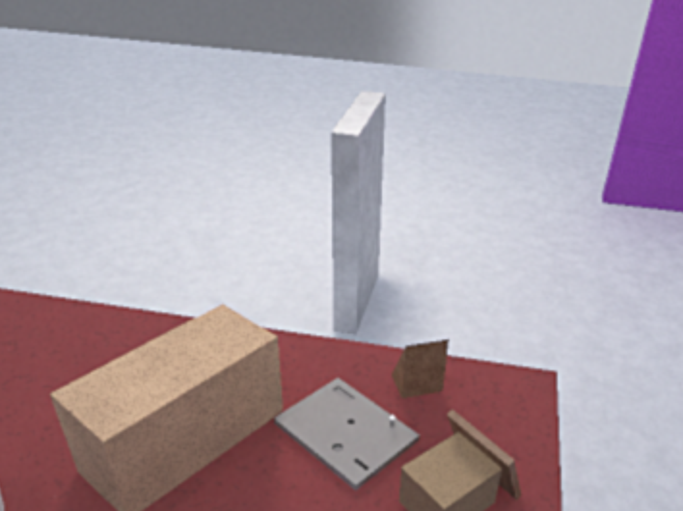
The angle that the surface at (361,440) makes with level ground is 0°.
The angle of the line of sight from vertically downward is 59°.
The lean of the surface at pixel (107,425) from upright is 89°.
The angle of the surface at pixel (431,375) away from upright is 0°.
